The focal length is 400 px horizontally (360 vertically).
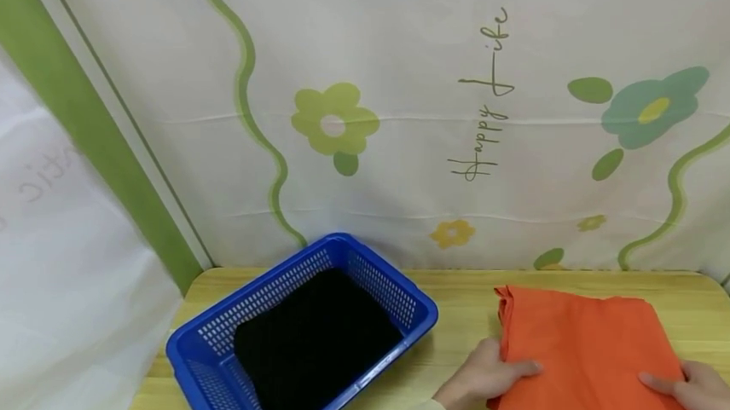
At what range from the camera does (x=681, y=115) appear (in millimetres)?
496

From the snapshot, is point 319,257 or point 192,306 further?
point 192,306

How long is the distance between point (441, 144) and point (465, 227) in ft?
0.691

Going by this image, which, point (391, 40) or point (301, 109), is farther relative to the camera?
point (301, 109)

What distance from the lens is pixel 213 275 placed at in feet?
2.867

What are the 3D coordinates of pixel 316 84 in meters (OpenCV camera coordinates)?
(-0.063, -0.172, 0.503)

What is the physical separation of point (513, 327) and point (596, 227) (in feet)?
0.911

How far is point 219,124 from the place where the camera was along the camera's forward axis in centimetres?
57.8

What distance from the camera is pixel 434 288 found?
741mm

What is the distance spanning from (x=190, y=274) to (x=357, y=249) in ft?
1.160

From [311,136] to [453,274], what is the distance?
1.361ft

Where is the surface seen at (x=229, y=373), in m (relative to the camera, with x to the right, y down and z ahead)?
(-0.220, 0.305, 0.673)

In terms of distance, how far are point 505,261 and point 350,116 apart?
45.6 cm

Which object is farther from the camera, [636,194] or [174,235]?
[174,235]

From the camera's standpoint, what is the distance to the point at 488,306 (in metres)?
0.712

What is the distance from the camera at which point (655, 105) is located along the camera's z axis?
18.84 inches

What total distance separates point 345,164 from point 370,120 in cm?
9.2

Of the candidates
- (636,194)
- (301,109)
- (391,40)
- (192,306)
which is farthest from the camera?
(192,306)

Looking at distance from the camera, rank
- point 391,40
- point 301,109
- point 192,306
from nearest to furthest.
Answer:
1. point 391,40
2. point 301,109
3. point 192,306

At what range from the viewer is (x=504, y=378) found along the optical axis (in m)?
0.483

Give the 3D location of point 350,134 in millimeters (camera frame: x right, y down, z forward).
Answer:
(-20, -110, 551)

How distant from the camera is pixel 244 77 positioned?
0.513 m

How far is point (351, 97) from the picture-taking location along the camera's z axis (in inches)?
20.09
